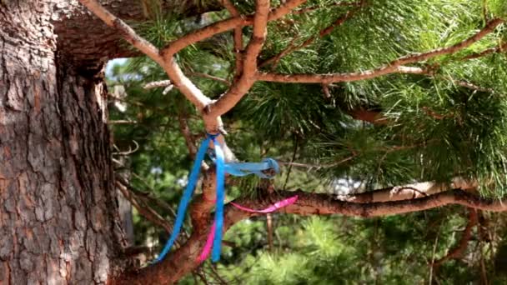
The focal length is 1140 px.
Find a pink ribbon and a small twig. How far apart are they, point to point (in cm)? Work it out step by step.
Pink ribbon: at (246, 209), depth ~ 366.8 cm
Small twig: at (308, 40), depth ~ 321.3 cm
Gap in the image plane ~ 53.3 cm
Depth gap = 366.8 - 321.3 = 45.5 cm
Distance = sqrt(gap in the image plane**2 + depth gap**2) = sqrt(53.3**2 + 45.5**2) = 70.1 cm
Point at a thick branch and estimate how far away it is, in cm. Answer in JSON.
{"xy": [385, 68], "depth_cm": 314.8}
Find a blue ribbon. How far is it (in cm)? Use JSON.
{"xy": [219, 190], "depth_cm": 339.1}
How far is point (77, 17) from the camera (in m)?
3.749
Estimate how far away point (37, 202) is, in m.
3.497
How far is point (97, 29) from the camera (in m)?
3.766
